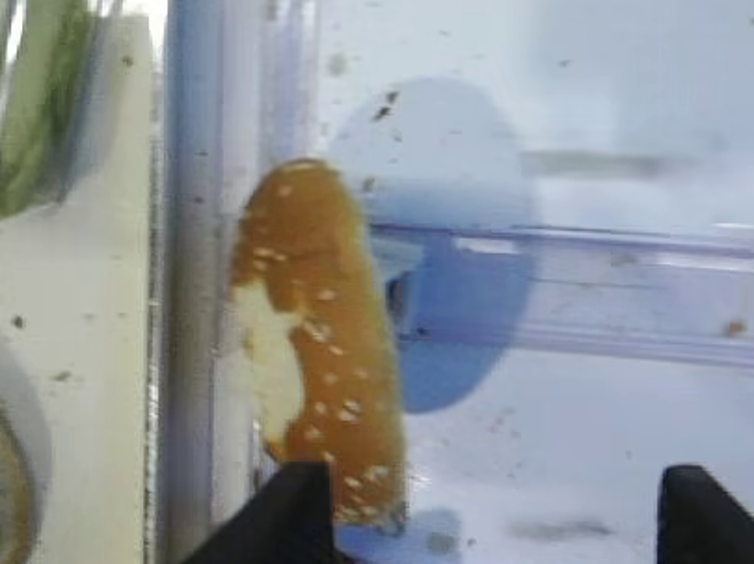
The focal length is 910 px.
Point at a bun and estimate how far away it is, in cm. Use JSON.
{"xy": [308, 285], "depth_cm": 19.1}
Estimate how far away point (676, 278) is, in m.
0.26
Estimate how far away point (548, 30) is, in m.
0.25
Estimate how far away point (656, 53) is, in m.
0.25
